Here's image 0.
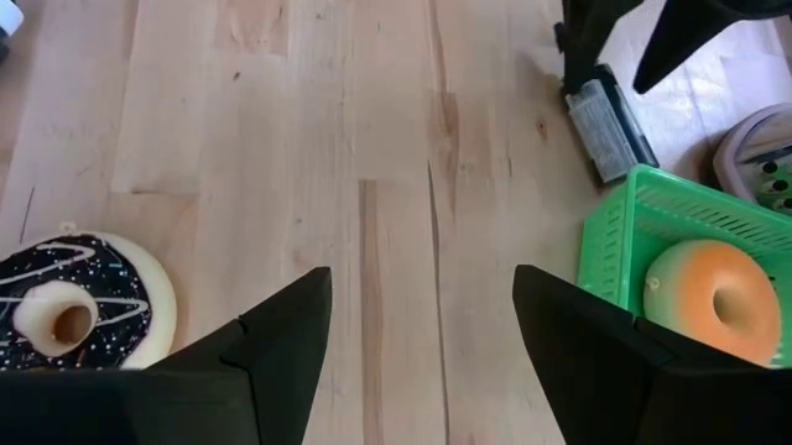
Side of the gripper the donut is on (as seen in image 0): right
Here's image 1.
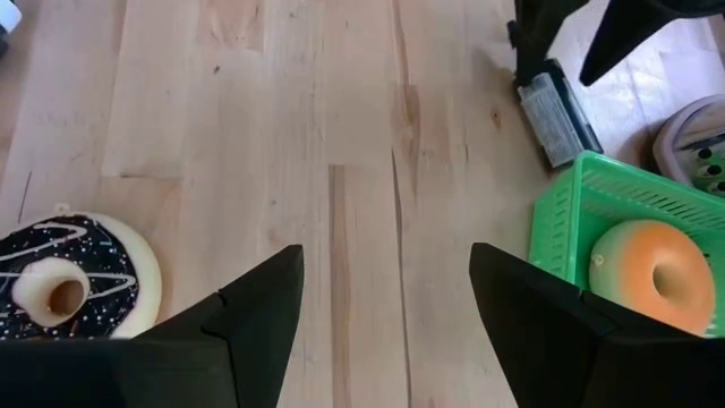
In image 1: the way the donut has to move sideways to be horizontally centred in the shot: left.
